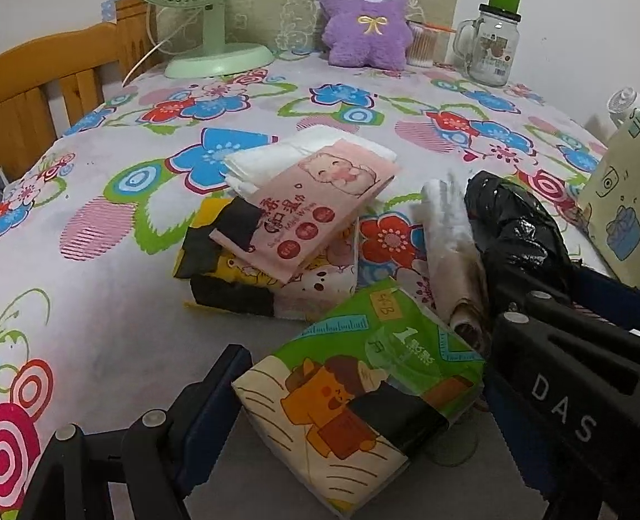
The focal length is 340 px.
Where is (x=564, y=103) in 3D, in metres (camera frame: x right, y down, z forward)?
(0.572, -0.384, 0.603)

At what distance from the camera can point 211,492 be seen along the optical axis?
0.291 ft

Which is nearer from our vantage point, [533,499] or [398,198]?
[533,499]

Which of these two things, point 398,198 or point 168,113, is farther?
point 168,113

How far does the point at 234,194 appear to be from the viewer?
0.20m

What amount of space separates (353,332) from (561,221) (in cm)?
18.8

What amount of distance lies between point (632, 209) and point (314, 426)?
0.21m

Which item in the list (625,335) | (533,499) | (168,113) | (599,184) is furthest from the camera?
(168,113)

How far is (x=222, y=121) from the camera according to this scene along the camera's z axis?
0.931ft

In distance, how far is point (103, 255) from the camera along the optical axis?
0.16 meters

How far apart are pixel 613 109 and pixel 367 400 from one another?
2.736 feet

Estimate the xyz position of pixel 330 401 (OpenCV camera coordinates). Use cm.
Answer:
(0.2, 4.0, 9.1)

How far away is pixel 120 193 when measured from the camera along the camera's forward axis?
0.20 metres

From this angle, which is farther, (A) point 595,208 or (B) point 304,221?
(A) point 595,208

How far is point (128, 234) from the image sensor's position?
0.17m

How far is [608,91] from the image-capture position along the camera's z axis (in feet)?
1.83

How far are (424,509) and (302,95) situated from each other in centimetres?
36.5

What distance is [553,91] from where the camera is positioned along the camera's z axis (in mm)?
585

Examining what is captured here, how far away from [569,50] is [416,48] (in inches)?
16.10

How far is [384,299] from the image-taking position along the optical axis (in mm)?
120

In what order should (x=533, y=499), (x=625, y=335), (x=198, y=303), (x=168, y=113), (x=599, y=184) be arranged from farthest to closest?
(x=168, y=113), (x=599, y=184), (x=198, y=303), (x=533, y=499), (x=625, y=335)

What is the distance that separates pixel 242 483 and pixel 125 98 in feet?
1.47

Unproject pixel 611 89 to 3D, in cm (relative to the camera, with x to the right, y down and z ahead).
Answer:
(72.5, -44.7, 55.1)
